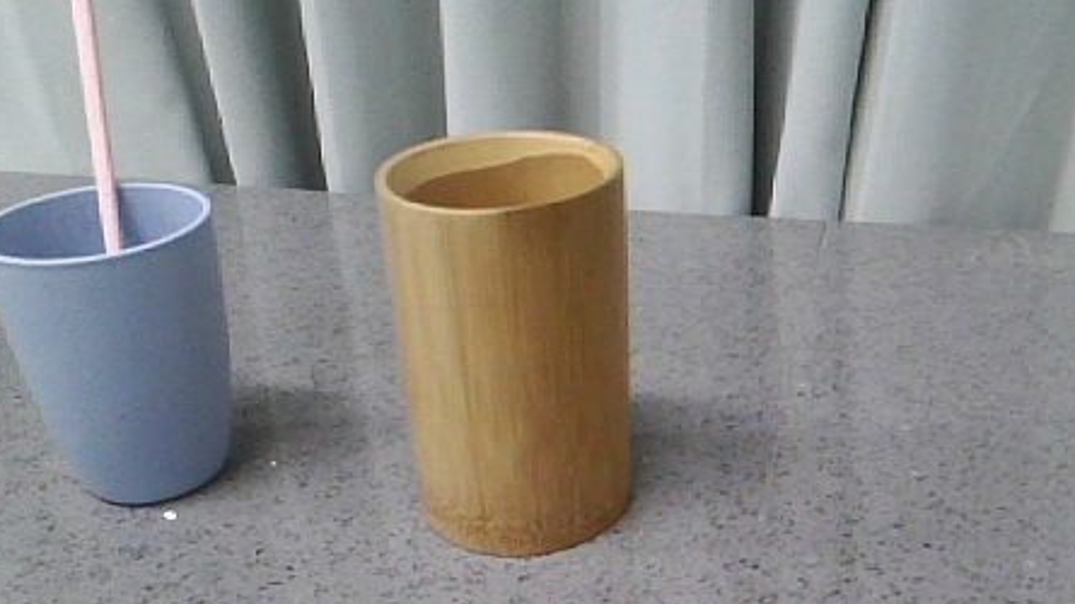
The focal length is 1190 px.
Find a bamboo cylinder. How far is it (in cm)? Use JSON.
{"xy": [508, 341], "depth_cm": 37.1}
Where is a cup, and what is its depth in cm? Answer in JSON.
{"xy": [109, 341], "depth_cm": 40.3}
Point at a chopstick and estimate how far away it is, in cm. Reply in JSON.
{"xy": [85, 66], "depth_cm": 44.0}
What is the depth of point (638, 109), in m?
0.698
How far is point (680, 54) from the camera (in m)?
0.668
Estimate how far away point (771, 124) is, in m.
0.691
